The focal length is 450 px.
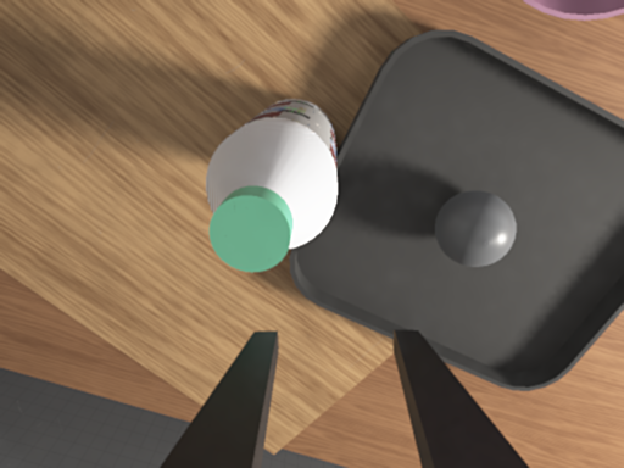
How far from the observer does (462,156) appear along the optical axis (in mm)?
341

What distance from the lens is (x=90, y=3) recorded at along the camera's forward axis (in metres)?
0.32

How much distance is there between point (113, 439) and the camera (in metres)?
0.64

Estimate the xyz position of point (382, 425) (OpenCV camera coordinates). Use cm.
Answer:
(7.0, 19.2, 44.6)

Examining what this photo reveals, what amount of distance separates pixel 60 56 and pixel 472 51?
30.0cm

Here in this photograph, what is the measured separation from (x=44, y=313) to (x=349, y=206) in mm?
301

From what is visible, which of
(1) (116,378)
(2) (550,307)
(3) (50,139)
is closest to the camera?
(3) (50,139)

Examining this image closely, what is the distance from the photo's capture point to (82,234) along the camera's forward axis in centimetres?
38.2

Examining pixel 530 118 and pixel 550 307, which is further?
pixel 550 307

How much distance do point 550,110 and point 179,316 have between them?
1.144ft

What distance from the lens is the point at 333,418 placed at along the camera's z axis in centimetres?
44.5

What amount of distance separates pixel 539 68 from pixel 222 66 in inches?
9.04

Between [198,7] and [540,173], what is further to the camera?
[540,173]

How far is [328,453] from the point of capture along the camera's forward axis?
0.46 meters

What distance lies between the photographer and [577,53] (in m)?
0.32

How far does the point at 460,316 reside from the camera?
0.39 metres

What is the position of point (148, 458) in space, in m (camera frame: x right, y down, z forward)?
(-0.231, 0.316, 0.627)

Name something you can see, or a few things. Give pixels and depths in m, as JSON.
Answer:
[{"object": "tray", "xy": [444, 151], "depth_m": 0.340}, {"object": "bottle", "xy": [279, 167], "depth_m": 0.186}, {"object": "ball", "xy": [475, 228], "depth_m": 0.305}]
